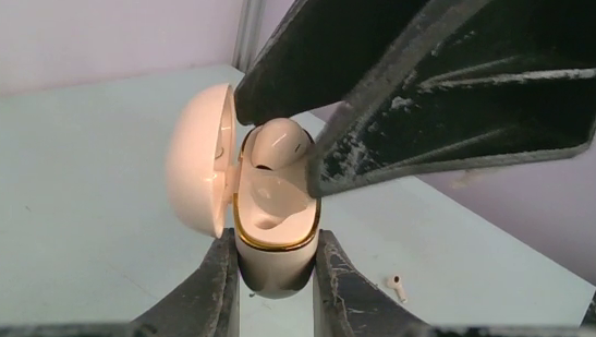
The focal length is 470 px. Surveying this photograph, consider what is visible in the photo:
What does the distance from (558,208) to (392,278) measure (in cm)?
29.4

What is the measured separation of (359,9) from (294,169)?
53 mm

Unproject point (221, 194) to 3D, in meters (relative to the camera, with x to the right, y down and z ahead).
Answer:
(-0.019, 0.006, 0.114)

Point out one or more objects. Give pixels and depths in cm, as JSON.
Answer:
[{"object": "charging case", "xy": [275, 249], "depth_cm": 11.1}, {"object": "lid", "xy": [195, 156], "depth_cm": 11.1}]

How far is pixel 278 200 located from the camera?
119 millimetres

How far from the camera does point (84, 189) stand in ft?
1.661

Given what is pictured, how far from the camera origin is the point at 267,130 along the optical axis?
0.427 ft

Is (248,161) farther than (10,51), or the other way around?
(10,51)

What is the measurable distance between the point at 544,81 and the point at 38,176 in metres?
0.516

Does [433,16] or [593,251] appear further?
[593,251]

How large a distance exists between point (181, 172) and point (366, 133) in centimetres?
4.5

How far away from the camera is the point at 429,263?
0.538 m

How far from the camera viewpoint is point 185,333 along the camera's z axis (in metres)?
0.071

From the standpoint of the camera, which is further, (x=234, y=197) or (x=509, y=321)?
(x=509, y=321)

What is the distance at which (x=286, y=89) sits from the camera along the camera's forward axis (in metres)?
0.145

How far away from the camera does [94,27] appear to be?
68.1cm

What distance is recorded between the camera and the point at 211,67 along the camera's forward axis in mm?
874

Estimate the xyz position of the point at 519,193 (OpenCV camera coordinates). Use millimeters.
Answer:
(311, 36, 661)
